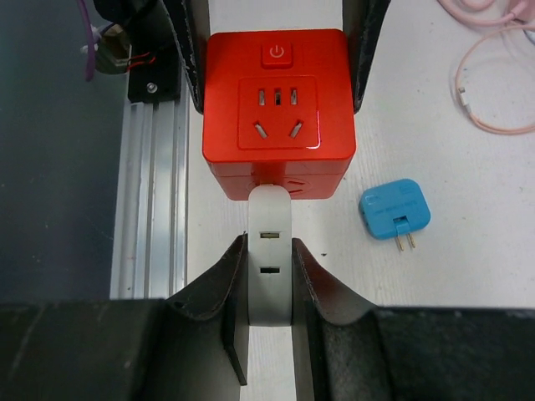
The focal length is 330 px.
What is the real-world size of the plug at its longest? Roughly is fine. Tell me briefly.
About 5 cm.
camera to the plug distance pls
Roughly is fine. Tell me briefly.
Somewhere near 12 cm.
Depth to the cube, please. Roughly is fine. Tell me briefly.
Its depth is about 13 cm.
